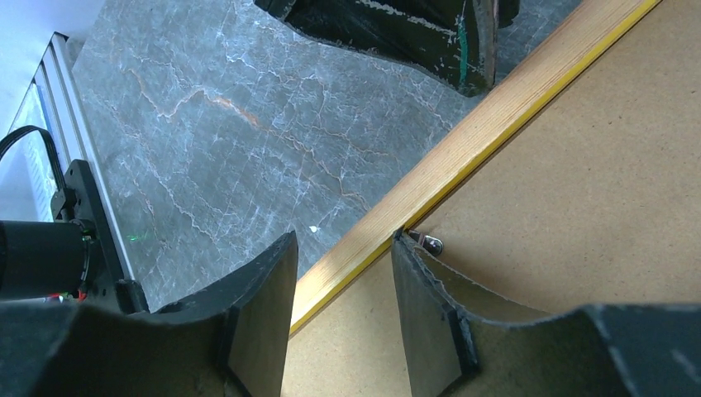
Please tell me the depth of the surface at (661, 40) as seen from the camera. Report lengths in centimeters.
11.3
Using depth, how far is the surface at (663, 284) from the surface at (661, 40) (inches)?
3.0
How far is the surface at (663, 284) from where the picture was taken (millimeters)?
107
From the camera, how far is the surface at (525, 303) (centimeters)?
12.6
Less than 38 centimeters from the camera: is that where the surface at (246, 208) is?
yes
